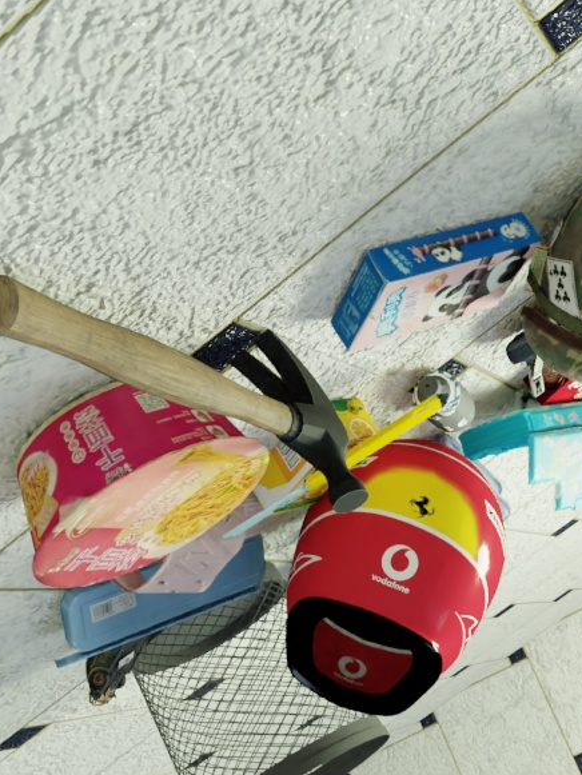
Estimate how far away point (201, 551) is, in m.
1.056
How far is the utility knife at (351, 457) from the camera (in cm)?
105.0
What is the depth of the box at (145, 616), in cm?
116.5
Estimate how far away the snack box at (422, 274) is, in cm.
92.8
